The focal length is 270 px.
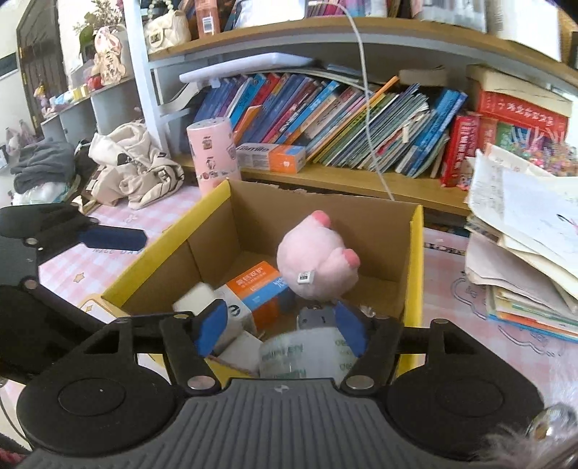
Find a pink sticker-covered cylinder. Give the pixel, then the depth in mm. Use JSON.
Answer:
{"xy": [215, 155], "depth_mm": 445}

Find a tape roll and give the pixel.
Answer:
(307,355)

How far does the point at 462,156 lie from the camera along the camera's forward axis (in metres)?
0.385

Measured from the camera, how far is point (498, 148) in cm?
32.1

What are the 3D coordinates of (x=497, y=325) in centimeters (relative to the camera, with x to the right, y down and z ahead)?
(27.4, 10.6, 24.3)

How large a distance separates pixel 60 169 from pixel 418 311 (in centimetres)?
85.9

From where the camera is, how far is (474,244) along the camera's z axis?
0.912ft

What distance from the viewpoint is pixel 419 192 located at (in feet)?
1.387

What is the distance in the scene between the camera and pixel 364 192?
1.484 feet

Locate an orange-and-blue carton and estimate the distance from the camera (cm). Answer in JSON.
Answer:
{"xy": [260, 285], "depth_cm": 29.0}

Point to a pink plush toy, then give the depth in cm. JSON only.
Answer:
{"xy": [318, 260], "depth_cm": 24.0}

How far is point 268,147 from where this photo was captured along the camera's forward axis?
0.529m

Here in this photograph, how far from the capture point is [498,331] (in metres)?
0.237

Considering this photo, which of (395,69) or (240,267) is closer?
(240,267)

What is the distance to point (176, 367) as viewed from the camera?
0.061 meters

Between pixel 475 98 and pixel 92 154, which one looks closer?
pixel 475 98

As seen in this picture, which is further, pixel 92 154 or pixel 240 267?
pixel 92 154

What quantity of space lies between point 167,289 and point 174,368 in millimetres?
223

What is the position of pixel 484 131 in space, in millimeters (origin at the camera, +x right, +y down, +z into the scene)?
(383, -203, 364)

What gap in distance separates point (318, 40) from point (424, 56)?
0.715 feet

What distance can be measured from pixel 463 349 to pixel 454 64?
57.8 centimetres
